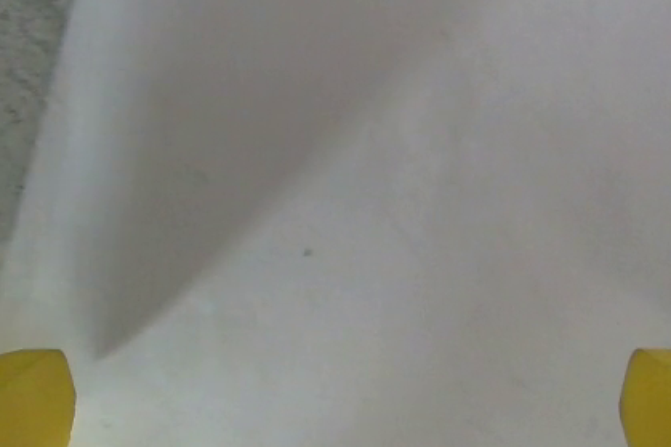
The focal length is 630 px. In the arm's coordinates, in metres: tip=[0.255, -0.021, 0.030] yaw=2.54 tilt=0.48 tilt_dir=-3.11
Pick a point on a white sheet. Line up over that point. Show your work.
White sheet: pixel (445, 108)
Going straight down, the gripper lands at: (302, 328)
Offset right in the picture ≈ 0.027 m
Offset up in the picture ≈ 0.038 m
Picture right, in the arm's axes = (cos(yaw), sin(yaw)) = (cos(2.54), sin(2.54)) = (-0.824, 0.566)
Picture up, in the arm's axes = (-sin(yaw), cos(yaw)) = (-0.566, -0.824)
Move = offset right × picture right + offset up × picture up = 0.027 × (-0.824, 0.566) + 0.038 × (-0.566, -0.824) = (-0.044, -0.016) m
New position = tip + move = (0.255, -0.021) + (-0.044, -0.016) = (0.211, -0.037) m
Distance to move = √((-0.044)² + (-0.016)²) = 0.047 m
Already lined up (within 0.02 m)? 0.047 ≥ 0.02, so no
